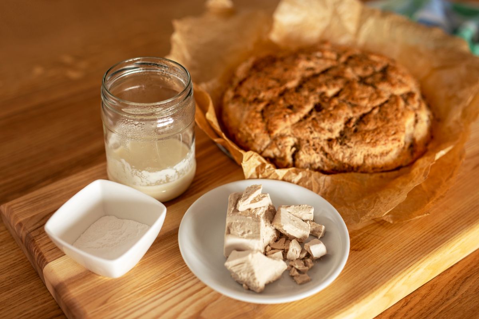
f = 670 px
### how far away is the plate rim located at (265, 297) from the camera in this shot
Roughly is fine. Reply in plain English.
The camera's distance to the plate rim located at (265, 297) comes out to 510 millimetres.

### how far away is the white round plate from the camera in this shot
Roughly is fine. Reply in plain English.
The camera's distance to the white round plate comes out to 577 millimetres.

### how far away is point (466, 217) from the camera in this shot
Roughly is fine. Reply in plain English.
The camera's distance to point (466, 217) comes out to 612 millimetres.

